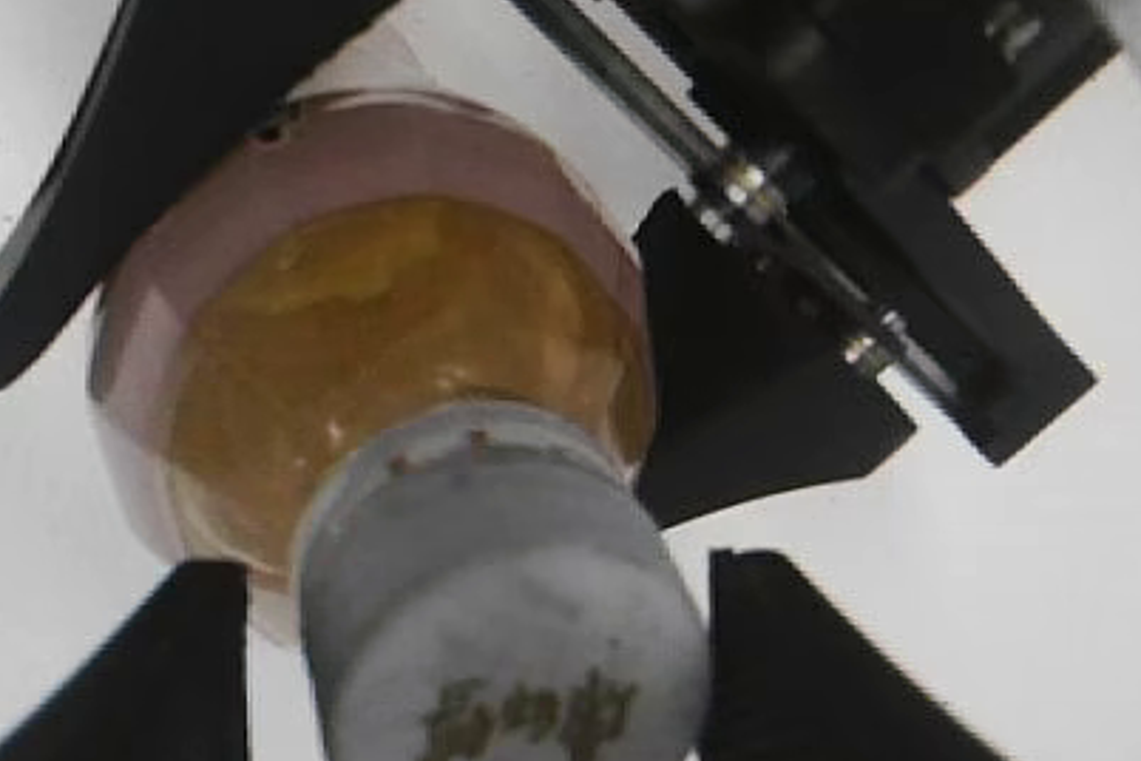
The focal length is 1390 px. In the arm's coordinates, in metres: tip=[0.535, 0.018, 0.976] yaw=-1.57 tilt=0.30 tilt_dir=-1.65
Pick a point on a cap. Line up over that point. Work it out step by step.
Cap: at (486, 671)
Where the gripper would land: (487, 669)
Error right in the image ≈ -0.005 m
Error up in the image ≈ 0.013 m
Image right, in the arm's axes = (cos(yaw), sin(yaw)) = (cos(-1.57), sin(-1.57)) = (0.001, -1.000)
Image up, in the arm's axes = (-sin(yaw), cos(yaw)) = (1.000, 0.001)
Move = error right × image right + error up × image up = -0.005 × (0.001, -1.000) + 0.013 × (1.000, 0.001) = (0.013, 0.005) m
Goal = tip + move = (0.535, 0.018) + (0.013, 0.005) = (0.548, 0.023) m
Distance to move = √(0.013² + 0.005²) = 0.014 m
Lined up already (within 0.02 m)? 0.014 < 0.02, so yes
